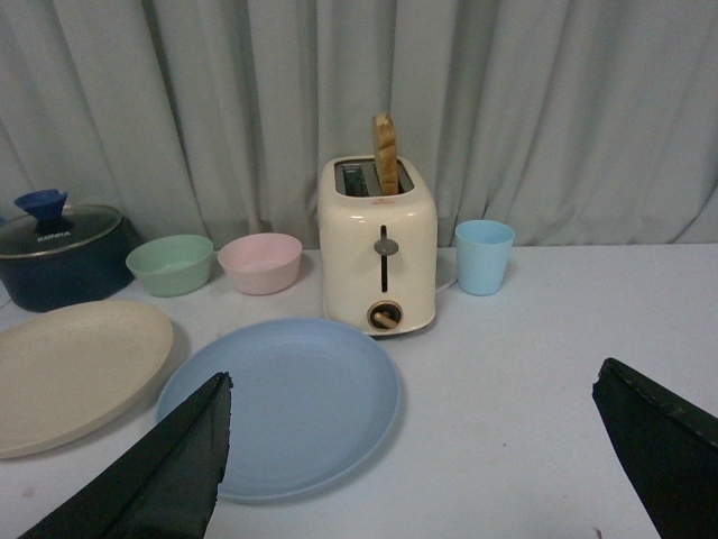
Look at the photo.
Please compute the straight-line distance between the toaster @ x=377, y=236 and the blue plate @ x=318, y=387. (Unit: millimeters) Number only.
165

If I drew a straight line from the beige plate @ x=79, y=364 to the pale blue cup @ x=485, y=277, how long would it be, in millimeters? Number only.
494

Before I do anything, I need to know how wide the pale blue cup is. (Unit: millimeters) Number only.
65

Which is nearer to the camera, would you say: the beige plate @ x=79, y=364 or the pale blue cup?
beige plate

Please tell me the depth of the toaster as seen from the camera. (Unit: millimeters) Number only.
453

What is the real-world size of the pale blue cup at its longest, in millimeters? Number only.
102

